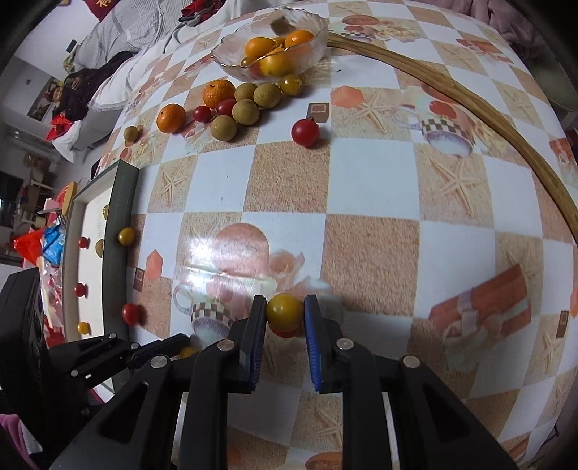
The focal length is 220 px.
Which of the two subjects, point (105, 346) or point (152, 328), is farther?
point (152, 328)

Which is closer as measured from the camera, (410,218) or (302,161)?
(410,218)

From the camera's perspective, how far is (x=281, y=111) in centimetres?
17.9

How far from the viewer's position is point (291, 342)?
0.145 metres

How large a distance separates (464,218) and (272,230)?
0.468ft

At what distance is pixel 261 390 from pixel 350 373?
11.5cm

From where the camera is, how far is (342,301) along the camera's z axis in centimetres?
13.8

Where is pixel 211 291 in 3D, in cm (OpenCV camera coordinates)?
(-5.8, 3.6, 17.2)

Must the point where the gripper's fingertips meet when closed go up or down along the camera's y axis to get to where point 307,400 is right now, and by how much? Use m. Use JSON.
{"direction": "down", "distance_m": 0.075}

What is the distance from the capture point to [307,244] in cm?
15.2

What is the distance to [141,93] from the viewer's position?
1.025 ft

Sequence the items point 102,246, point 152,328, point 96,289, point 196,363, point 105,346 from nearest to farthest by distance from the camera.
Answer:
point 196,363
point 105,346
point 152,328
point 102,246
point 96,289

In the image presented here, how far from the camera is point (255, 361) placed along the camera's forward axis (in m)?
0.074

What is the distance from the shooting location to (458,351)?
0.104 m

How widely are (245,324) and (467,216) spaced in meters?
0.159

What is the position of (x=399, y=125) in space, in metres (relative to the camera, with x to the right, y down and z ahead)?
(0.093, -0.097, 0.141)

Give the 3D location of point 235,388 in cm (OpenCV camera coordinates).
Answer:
(-1.7, 4.9, 6.5)

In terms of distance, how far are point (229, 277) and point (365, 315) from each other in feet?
0.341

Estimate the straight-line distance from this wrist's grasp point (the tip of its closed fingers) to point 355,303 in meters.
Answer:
0.046

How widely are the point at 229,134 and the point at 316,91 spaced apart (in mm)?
91

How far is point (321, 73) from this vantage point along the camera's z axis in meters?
0.173

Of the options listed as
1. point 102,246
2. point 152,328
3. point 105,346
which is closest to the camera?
point 105,346

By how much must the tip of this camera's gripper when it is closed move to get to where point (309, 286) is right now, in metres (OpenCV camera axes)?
(0.016, -0.010, 0.018)

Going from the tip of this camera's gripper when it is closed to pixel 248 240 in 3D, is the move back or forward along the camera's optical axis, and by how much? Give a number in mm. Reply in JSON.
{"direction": "forward", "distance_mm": 38}

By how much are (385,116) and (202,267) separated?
0.199 metres

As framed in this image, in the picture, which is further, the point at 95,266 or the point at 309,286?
the point at 95,266

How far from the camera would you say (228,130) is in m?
0.177
